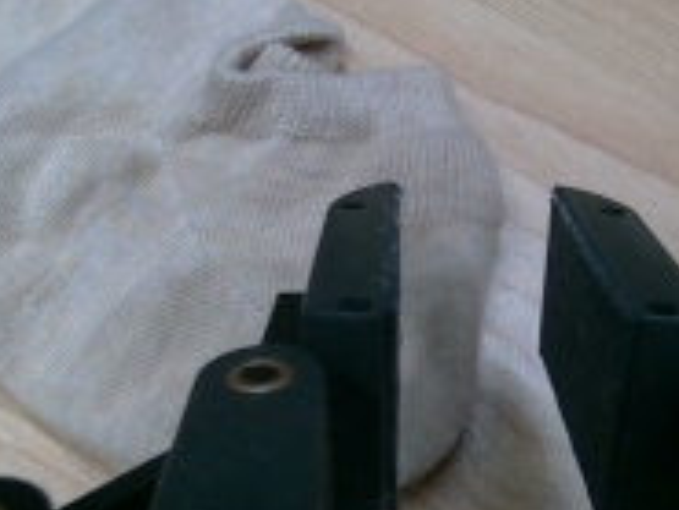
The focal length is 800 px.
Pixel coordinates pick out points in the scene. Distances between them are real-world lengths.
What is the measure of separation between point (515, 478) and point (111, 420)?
56 mm

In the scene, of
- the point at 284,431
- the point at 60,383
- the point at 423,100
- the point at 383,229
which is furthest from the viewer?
the point at 423,100

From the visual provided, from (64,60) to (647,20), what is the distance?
0.111 metres

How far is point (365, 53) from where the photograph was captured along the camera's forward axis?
15.4 cm

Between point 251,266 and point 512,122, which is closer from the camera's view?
point 251,266

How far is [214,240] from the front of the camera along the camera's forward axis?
120 mm

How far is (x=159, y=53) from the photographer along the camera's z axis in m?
0.147

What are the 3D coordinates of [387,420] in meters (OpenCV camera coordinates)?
(0.005, 0.015, 0.075)

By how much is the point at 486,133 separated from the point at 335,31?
3.5cm

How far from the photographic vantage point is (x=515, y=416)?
0.115m

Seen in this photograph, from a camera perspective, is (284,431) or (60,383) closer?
(284,431)

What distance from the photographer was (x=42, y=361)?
11.8 cm

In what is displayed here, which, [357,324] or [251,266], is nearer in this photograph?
[357,324]

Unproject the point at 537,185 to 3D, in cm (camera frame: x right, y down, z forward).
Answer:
(3.5, -1.2, 13.6)

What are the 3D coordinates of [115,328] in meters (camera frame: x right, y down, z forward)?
(-0.030, 0.010, 0.111)

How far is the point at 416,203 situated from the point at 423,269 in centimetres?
1.3

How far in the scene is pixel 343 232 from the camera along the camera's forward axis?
0.086 m

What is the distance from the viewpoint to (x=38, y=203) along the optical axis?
4.95 inches

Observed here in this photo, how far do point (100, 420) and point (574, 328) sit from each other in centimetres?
6.0

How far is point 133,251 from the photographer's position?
0.119 metres

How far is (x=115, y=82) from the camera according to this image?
142mm

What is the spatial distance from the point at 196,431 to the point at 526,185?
0.287ft

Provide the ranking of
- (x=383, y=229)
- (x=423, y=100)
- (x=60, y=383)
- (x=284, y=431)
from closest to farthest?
(x=284, y=431)
(x=383, y=229)
(x=60, y=383)
(x=423, y=100)
